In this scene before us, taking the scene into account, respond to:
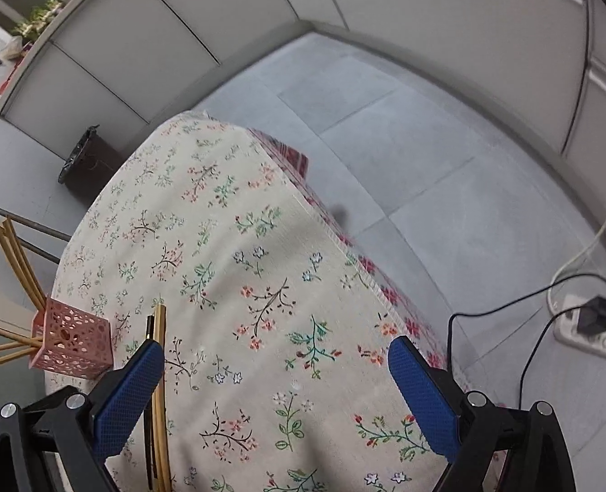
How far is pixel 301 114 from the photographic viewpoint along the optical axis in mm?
744

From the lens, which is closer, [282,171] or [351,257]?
[351,257]

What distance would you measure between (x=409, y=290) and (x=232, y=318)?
1.052 feet

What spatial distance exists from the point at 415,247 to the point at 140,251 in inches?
17.16

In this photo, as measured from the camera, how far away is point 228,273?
238 mm

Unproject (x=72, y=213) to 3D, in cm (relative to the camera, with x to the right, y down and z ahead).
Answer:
(-93.2, -15.5, 85.2)

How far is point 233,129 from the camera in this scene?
0.37 metres

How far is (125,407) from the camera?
0.216 feet

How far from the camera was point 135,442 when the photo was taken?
0.21m

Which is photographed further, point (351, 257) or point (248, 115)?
point (248, 115)

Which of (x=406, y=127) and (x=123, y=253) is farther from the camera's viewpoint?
(x=406, y=127)

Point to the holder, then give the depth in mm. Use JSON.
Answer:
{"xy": [71, 346], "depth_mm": 225}

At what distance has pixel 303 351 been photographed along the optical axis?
0.19 meters

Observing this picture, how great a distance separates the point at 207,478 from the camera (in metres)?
0.17

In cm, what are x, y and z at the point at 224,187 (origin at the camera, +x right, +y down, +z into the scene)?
(-8.8, -6.8, 30.5)

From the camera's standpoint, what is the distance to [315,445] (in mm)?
156

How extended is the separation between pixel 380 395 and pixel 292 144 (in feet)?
2.16

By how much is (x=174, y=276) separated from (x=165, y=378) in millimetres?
110

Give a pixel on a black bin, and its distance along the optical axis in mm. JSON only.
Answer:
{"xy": [86, 164], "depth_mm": 794}

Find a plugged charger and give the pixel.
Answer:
[595,327]
